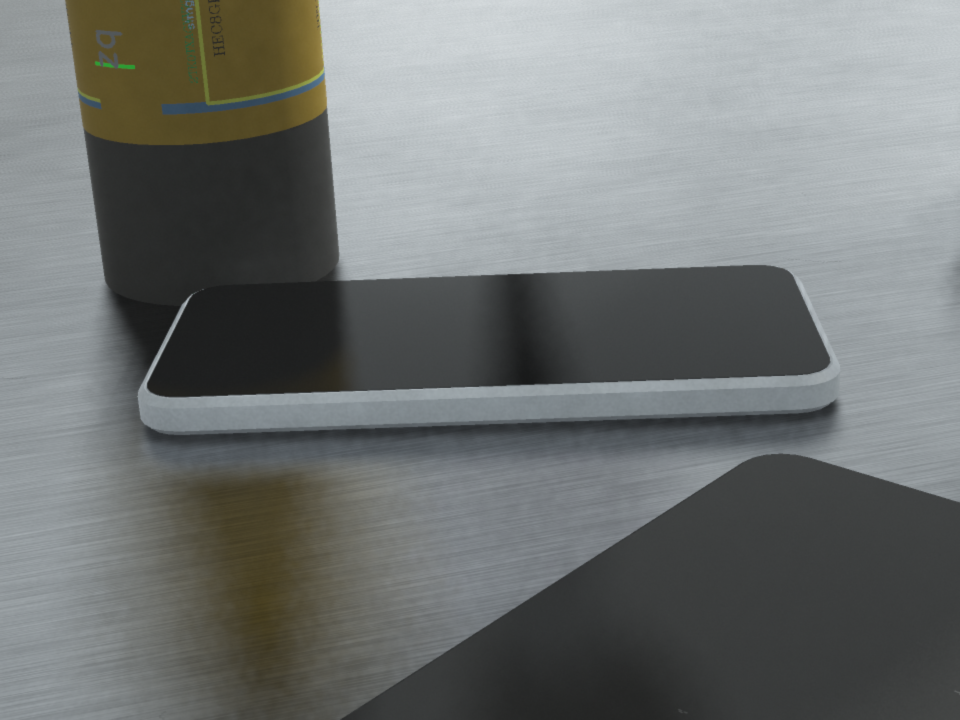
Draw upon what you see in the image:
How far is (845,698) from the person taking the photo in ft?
0.753

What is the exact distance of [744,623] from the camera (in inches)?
9.78

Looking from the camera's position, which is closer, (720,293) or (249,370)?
(249,370)

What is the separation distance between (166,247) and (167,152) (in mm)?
24

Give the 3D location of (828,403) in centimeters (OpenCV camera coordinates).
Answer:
(6.9, 0.9, 33.5)

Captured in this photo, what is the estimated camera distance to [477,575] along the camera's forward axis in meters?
0.281

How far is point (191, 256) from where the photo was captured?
15.83 inches

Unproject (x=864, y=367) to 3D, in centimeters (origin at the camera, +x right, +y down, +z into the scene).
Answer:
(8.1, 0.2, 35.4)

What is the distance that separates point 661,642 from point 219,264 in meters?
0.192

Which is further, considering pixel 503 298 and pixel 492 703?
pixel 503 298

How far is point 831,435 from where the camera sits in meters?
0.325

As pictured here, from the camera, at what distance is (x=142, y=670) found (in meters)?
0.259

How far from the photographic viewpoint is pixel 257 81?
0.391m

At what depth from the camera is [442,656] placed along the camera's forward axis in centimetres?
24.4

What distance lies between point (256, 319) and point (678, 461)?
107mm

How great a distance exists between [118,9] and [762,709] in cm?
23.3

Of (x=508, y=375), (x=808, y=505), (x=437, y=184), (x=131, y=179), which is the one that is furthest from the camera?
(x=437, y=184)

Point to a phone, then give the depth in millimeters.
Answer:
[491,351], 350 millimeters
